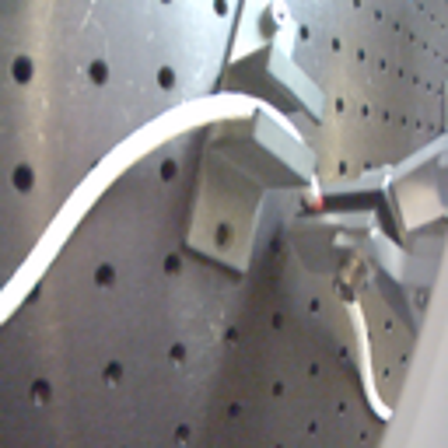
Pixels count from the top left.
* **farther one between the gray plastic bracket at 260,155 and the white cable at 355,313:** the white cable
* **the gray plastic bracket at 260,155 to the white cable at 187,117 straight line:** 2.6 cm
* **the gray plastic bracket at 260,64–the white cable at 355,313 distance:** 10.7 cm
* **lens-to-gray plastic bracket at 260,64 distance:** 11.5 cm
